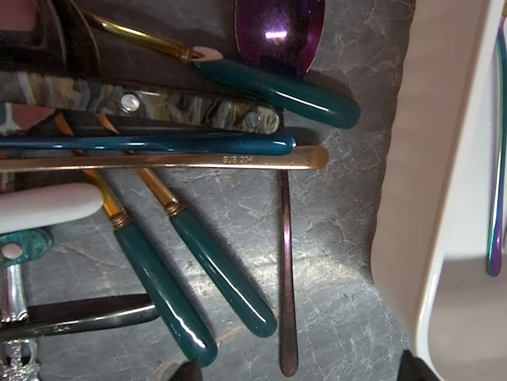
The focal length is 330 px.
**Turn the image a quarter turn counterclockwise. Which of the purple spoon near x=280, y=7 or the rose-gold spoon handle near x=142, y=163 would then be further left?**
The purple spoon.

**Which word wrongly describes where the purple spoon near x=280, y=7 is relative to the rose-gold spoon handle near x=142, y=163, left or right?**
Left.

